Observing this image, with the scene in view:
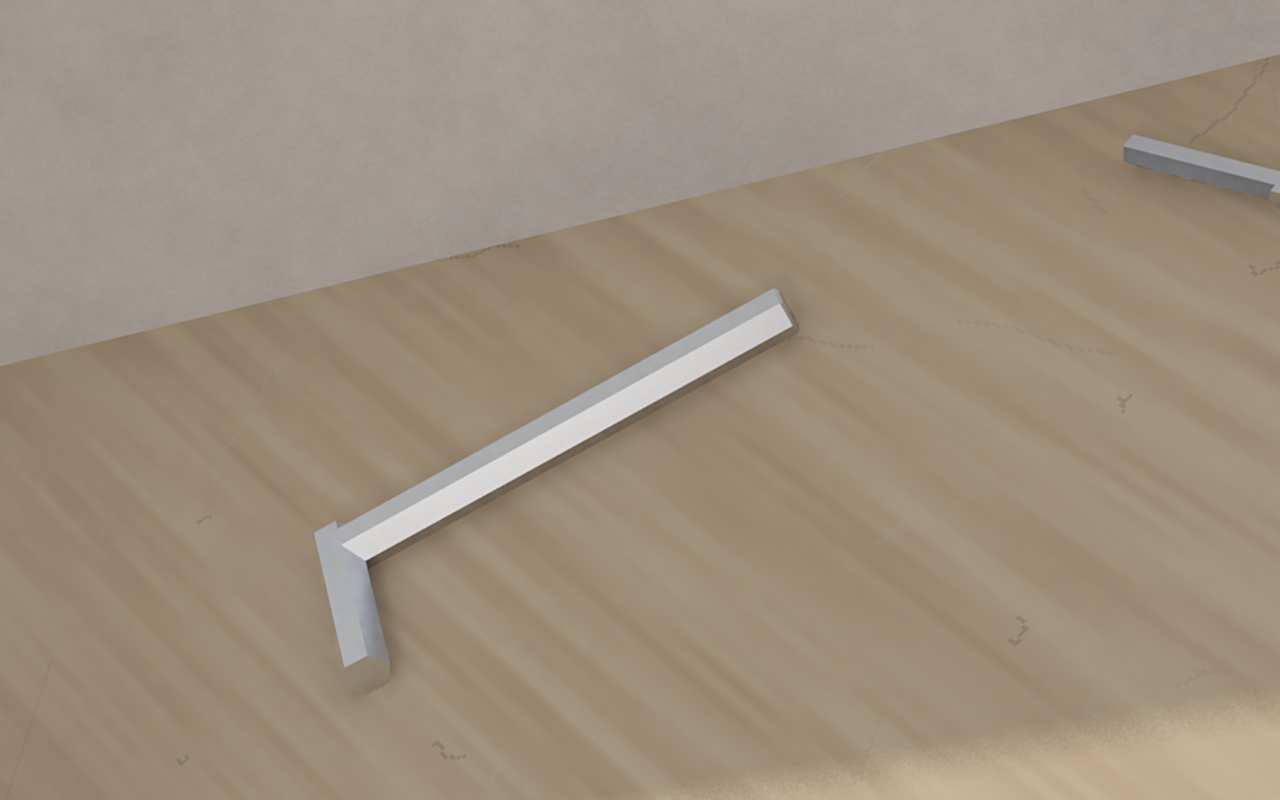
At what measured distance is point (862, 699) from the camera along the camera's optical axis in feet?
1.651

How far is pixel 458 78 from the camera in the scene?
0.581 m

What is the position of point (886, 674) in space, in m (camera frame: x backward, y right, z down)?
(-0.504, 0.033, 0.037)

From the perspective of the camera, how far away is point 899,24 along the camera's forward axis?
55.8 centimetres

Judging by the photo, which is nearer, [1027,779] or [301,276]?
[1027,779]

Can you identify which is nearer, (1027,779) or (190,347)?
(1027,779)

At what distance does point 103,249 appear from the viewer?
625mm

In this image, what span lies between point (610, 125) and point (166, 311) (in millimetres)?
95

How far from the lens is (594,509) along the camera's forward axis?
554mm

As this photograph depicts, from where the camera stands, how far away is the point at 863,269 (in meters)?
0.562

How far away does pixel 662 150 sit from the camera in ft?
1.923

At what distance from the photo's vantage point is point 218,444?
60.8cm

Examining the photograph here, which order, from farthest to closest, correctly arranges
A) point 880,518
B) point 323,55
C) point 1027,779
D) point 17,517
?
1. point 17,517
2. point 323,55
3. point 880,518
4. point 1027,779

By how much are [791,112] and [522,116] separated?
0.043m

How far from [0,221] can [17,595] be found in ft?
0.211

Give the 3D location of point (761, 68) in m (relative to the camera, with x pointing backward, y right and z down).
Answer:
(-0.569, 0.018, -0.050)

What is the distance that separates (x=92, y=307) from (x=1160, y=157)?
19.5 cm
